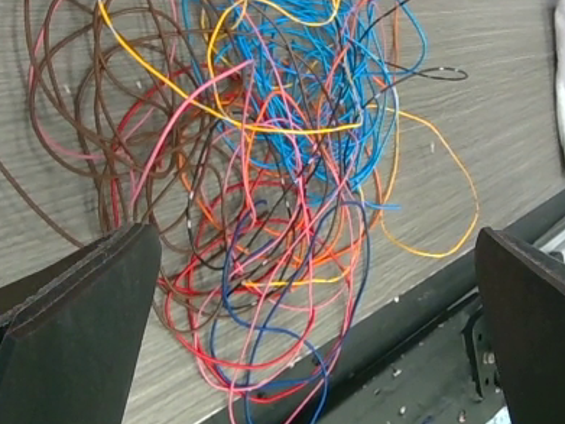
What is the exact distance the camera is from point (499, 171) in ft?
1.693

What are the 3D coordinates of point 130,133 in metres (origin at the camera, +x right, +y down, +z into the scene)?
(-0.071, -0.037, 0.269)

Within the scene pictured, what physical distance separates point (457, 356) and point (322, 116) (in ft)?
0.802

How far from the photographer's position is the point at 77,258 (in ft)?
0.385

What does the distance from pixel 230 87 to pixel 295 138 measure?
0.152 ft

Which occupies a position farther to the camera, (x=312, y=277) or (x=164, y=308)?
(x=312, y=277)

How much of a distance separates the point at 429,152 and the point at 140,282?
341 mm

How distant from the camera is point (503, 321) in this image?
0.124 metres

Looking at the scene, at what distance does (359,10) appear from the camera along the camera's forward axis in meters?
0.380

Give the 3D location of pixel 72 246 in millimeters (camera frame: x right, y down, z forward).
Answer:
(-90, 15, 255)

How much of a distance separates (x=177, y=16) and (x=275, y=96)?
6.7 cm

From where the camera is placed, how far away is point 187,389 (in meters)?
0.295

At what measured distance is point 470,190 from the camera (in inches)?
18.87

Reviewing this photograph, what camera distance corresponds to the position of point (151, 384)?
0.923 ft

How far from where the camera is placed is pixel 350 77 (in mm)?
340

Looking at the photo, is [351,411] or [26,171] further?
[351,411]

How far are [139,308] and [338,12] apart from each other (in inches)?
10.65

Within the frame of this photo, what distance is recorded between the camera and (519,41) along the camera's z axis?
1.797 feet

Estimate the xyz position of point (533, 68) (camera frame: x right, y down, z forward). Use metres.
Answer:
(0.266, -0.151, 0.570)

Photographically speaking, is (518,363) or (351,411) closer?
(518,363)

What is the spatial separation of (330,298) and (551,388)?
26.2cm

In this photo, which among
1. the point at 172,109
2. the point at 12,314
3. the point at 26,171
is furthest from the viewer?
the point at 172,109

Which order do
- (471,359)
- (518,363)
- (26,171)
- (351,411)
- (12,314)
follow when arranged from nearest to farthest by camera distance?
(12,314) < (518,363) < (26,171) < (351,411) < (471,359)
